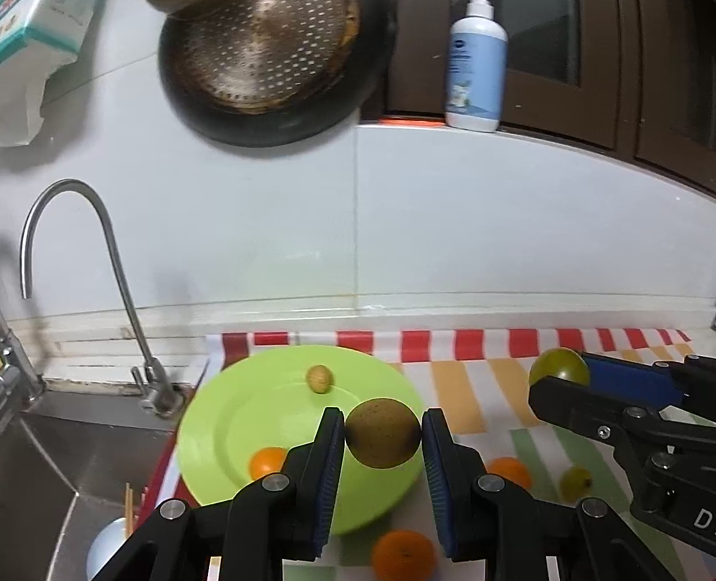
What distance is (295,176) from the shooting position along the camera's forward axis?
1.076ft

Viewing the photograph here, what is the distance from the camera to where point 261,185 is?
12.97 inches

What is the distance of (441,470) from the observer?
82mm

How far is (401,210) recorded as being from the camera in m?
0.35

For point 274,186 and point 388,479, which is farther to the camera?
point 274,186

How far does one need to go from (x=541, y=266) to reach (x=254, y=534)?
1.360ft

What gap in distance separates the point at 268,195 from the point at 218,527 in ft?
1.04

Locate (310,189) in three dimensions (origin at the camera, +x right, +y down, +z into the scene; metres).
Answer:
(-0.048, -0.101, 0.335)

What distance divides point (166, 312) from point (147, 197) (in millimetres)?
143

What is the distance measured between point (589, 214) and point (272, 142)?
365 millimetres

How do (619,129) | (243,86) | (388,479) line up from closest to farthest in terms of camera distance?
1. (388,479)
2. (243,86)
3. (619,129)

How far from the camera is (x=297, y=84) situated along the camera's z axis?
0.826ft

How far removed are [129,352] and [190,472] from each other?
24.5 centimetres

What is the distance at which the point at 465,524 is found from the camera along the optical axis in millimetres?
63

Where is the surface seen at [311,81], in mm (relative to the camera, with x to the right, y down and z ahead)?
(-41, -176, 251)

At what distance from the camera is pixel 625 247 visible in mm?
370

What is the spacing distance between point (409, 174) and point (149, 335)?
361 mm

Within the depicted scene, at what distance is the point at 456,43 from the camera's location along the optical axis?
0.927 ft

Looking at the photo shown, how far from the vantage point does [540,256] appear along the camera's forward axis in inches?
14.75

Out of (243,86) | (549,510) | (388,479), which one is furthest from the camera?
(243,86)

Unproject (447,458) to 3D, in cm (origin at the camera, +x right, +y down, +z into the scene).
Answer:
(2.5, 4.7, 8.6)

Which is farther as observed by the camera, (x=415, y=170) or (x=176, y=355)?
(x=176, y=355)

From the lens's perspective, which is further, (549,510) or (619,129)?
(619,129)
